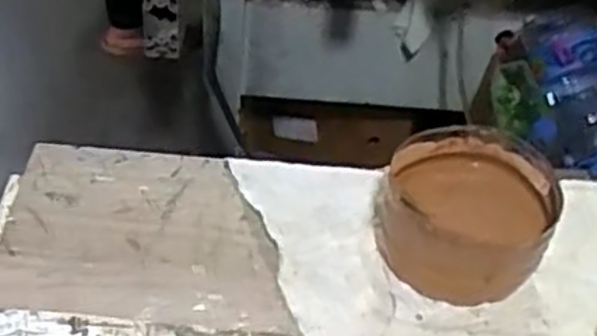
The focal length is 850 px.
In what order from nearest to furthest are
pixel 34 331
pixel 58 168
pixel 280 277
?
pixel 34 331 < pixel 280 277 < pixel 58 168

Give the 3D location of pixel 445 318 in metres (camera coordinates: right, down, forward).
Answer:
(0.091, 0.096, 0.554)

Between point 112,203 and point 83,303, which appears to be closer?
point 83,303

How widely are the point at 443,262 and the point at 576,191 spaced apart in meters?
0.146

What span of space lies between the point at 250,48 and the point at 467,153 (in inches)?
43.60

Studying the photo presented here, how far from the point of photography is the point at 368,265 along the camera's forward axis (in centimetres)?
58.0

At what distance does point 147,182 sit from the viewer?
0.627 m

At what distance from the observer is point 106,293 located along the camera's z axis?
54.7 centimetres

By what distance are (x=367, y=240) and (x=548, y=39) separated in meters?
0.911

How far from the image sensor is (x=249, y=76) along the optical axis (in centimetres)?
171.9

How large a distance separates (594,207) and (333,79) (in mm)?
1071

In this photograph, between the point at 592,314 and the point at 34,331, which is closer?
the point at 34,331

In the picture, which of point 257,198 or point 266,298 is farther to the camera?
point 257,198

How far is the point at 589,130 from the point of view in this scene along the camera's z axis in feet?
4.527

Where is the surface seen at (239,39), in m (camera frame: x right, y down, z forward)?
(-0.116, -0.247, 1.648)

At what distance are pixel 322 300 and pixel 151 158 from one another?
7.24 inches

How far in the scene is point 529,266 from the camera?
55.9 cm

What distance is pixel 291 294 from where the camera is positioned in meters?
0.564

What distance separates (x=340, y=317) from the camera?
0.547m

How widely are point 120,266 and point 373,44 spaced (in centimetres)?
109.3

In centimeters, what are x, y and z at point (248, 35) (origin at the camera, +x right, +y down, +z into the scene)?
(-9.9, -25.3, 163.5)

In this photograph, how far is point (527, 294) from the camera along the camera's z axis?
58.0 cm

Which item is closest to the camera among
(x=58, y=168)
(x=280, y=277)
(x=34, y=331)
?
(x=34, y=331)
